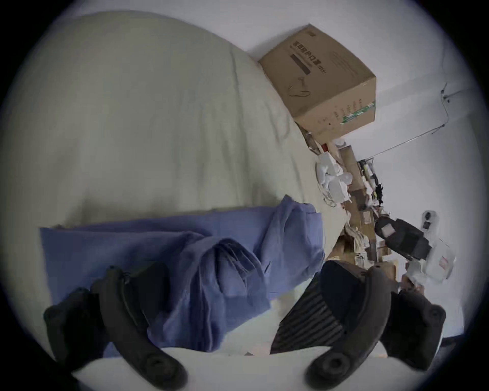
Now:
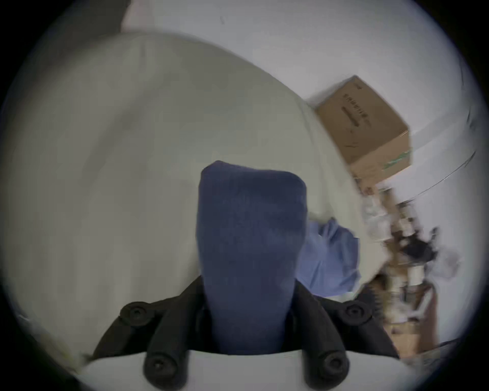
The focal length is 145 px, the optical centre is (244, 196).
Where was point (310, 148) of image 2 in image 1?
[226, 89]
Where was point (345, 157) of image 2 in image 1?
[291, 110]
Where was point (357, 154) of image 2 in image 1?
[307, 104]
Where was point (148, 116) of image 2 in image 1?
out of view
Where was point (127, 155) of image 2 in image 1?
out of view
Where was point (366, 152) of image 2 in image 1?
[319, 102]
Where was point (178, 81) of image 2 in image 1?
out of view
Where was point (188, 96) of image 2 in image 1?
out of view
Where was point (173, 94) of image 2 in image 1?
out of view
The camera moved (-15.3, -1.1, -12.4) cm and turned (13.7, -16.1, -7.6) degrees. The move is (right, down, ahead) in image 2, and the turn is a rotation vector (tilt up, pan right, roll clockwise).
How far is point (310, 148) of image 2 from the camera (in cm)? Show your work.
Match in image 1: (226, 89)
Lens distortion: too large to triangulate
Depth ≈ 45.0 cm
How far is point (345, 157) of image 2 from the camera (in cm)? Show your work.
Match in image 1: (291, 110)
Lens distortion: too large to triangulate
Depth ≈ 73.4 cm
